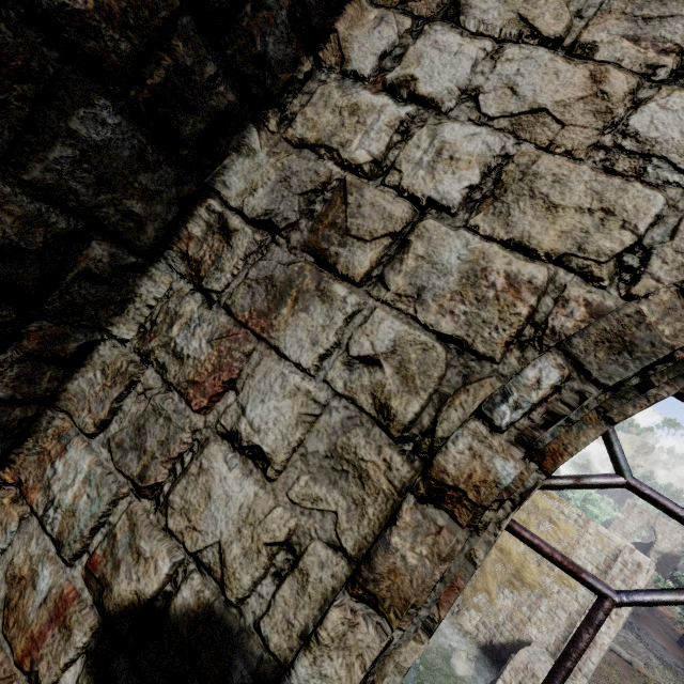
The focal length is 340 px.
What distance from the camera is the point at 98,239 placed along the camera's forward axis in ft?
4.48

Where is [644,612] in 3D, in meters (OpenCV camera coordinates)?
(32.14, 28.74, 36.28)

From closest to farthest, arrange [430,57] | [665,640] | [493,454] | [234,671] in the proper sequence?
1. [493,454]
2. [234,671]
3. [430,57]
4. [665,640]

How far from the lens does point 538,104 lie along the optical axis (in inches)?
53.1

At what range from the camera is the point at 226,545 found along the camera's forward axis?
1284 mm

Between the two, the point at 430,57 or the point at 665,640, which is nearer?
the point at 430,57

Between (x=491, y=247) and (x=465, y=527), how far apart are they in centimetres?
98

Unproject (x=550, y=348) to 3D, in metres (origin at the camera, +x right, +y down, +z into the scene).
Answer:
(0.67, 0.02, 1.09)

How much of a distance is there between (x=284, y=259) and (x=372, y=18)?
1293 mm

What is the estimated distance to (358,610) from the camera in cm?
107

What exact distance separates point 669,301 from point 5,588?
9.09 feet

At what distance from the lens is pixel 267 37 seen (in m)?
1.46

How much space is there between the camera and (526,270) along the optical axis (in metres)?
1.22

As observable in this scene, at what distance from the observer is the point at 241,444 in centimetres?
136

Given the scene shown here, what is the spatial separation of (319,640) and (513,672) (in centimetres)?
2206

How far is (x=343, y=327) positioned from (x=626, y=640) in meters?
41.7

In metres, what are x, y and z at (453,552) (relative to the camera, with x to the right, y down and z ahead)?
(0.36, 0.68, 1.11)

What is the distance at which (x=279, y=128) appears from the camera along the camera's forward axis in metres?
1.67

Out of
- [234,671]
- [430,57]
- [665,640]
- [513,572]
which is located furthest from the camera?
[665,640]

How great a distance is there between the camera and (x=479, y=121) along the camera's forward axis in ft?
4.59

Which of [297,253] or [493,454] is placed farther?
[297,253]

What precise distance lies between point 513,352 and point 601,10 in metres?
1.45
